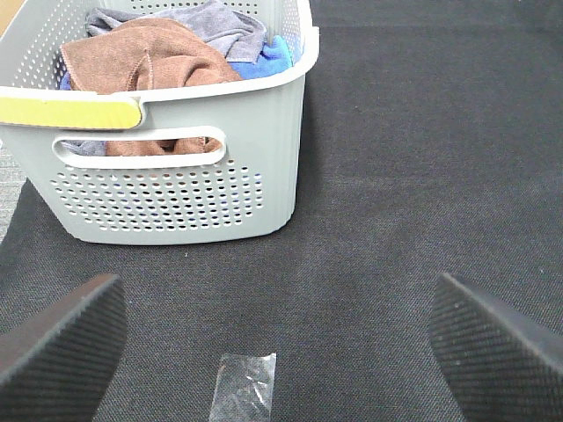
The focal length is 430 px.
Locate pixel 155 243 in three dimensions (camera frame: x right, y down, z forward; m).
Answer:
(-0.119, 0.050, 0.417)

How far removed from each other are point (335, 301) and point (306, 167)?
0.165 m

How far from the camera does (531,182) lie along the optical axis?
47.4 cm

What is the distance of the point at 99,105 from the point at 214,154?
0.283ft

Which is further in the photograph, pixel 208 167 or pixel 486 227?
pixel 486 227

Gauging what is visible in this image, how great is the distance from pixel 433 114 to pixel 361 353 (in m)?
0.326

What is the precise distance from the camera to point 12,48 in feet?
1.236

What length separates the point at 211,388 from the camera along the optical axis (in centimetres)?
34.1

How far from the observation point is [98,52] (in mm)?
450

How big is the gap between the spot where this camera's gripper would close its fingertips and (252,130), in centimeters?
21.0

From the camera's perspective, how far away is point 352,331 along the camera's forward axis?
369 mm

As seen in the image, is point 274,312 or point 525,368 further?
point 274,312

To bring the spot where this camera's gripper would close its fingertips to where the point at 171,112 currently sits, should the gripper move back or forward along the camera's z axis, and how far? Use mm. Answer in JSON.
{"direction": "forward", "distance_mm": 167}

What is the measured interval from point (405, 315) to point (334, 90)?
1.057 feet

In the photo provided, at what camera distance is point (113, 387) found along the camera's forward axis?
0.344 metres

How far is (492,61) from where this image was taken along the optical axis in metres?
0.620

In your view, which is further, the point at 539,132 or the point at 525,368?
the point at 539,132

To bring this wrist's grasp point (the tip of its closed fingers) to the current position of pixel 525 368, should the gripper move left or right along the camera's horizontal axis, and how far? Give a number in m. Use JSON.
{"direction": "right", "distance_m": 0.046}

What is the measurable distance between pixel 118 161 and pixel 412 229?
0.930ft

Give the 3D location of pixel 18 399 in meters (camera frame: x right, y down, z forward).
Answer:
(-0.043, 0.034, 0.072)

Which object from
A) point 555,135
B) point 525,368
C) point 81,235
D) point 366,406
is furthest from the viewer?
point 555,135

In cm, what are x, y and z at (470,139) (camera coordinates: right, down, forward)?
(22.7, -6.3, 52.0)

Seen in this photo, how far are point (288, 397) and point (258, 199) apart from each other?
16.1 cm

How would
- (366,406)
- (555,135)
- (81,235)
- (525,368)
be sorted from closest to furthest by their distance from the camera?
(525,368) < (366,406) < (81,235) < (555,135)

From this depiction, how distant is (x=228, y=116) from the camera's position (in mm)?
299

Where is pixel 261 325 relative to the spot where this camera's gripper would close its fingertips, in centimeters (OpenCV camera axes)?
(-1.5, 8.3, 25.3)

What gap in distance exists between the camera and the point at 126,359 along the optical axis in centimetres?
35.7
